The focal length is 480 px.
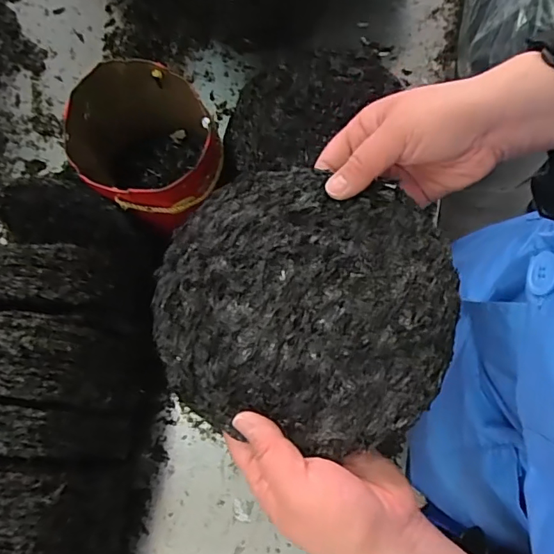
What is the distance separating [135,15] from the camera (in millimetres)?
745

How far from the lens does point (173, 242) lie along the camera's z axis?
1.129ft

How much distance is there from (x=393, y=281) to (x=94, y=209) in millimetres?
373

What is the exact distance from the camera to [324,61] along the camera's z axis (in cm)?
53.8

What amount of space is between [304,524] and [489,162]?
257 millimetres

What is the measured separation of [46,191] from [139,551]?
454 millimetres

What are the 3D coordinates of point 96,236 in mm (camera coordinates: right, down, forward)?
(-216, -49, 578)

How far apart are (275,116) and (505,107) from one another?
285 mm

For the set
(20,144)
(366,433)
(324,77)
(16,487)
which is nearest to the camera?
(366,433)

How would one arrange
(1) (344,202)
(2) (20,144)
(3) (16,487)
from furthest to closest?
1. (2) (20,144)
2. (3) (16,487)
3. (1) (344,202)

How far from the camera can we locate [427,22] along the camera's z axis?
748 millimetres

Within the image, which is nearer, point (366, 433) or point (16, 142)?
point (366, 433)

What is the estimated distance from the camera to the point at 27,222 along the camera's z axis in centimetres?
58.7

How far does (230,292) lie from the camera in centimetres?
32.4

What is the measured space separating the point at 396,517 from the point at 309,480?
5.6 centimetres

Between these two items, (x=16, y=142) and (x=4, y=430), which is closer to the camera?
(x=4, y=430)

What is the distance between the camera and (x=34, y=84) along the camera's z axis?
72.7 cm

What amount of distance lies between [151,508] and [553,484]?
52.9 centimetres

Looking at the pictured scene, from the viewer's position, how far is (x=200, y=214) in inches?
13.69

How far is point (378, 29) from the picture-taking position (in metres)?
0.739

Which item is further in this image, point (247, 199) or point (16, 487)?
point (16, 487)

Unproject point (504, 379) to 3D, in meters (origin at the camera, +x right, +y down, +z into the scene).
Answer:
(0.157, 0.070, 0.332)

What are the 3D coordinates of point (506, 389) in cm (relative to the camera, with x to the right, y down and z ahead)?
(15.8, 7.7, 33.2)
